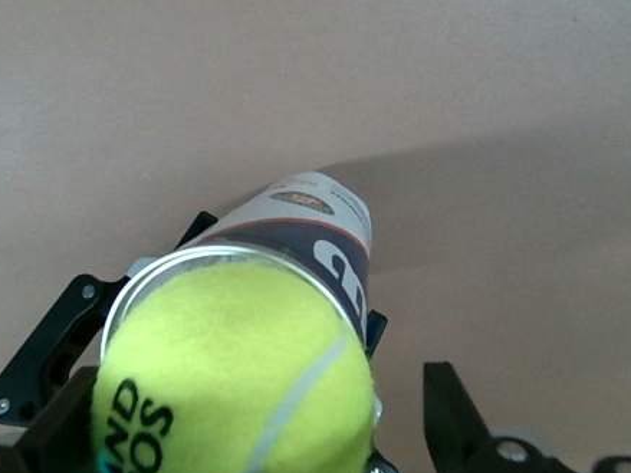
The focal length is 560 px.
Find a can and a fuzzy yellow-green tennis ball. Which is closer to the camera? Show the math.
Can: pixel (305, 227), depth ≈ 18.1 cm
Fuzzy yellow-green tennis ball: pixel (235, 390), depth ≈ 11.9 cm
Comparison: 11.9 < 18.1
Closer: fuzzy yellow-green tennis ball
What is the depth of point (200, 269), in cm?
14.0
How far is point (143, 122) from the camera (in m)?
0.353
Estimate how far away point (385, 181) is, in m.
0.341
